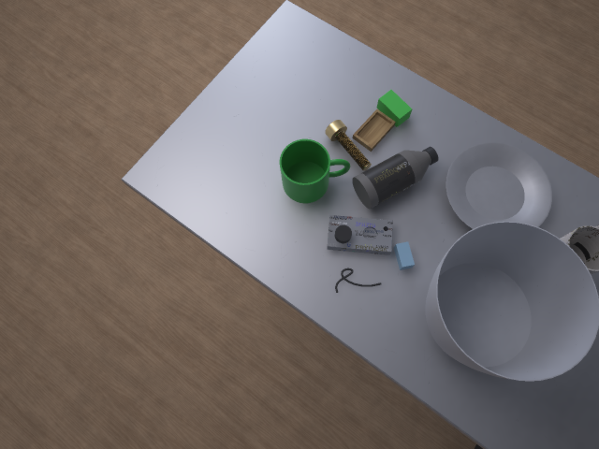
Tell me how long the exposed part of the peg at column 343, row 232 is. 1.5 cm
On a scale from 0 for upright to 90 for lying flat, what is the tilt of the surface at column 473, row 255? 10 deg
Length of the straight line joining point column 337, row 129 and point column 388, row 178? 13.8 cm
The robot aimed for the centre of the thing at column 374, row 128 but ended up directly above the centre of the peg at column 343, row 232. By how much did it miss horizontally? 22.1 cm
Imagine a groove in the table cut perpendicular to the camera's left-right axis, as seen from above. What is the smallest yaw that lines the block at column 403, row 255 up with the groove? 7 deg
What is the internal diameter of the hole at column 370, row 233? 2.5 cm
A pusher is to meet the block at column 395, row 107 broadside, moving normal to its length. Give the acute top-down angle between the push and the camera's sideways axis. 35 deg
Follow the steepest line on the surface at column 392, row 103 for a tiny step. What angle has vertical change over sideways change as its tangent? 1 deg
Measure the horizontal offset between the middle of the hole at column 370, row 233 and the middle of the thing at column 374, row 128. 20.9 cm
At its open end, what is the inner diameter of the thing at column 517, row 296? 21.0 cm
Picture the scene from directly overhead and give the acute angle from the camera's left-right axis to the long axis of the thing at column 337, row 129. 54 deg
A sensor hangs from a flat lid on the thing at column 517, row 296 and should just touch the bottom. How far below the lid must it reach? 15.5 cm
